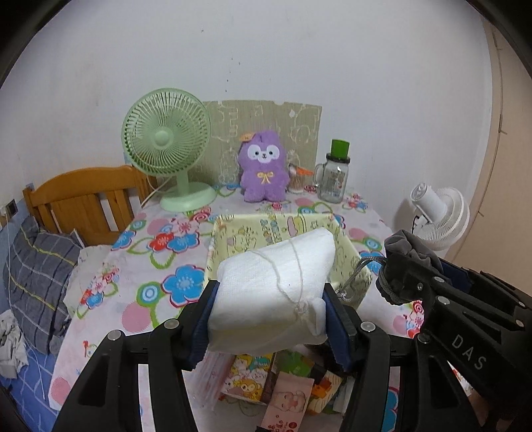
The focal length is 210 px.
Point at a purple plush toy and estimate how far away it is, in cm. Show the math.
Position in the image: (265, 179)
Endpoints: (242, 168), (285, 164)
Apparent size = sqrt((285 - 242)^2 + (168 - 164)^2) = 43 px
Physical size: about 12.1 cm
Distance from the camera = focal length * physical size / apparent size = 210 * 12.1 / 43 = 59.1 cm
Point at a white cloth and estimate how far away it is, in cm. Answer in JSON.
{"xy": [257, 317], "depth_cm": 9.0}
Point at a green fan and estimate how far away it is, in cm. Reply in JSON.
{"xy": [167, 126], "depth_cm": 35.1}
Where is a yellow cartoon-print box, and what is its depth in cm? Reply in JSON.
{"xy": [235, 233], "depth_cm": 32.9}
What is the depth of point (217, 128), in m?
0.568
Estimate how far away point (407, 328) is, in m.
0.249
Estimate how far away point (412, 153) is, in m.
0.647
